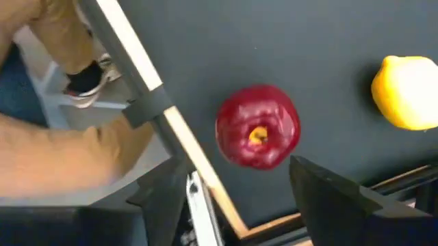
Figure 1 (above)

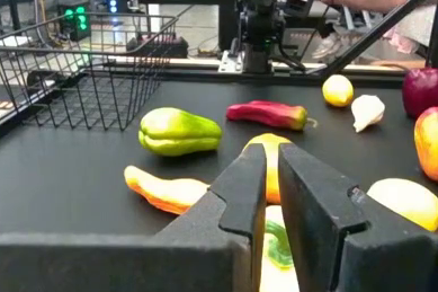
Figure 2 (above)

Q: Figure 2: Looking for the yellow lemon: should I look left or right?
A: right
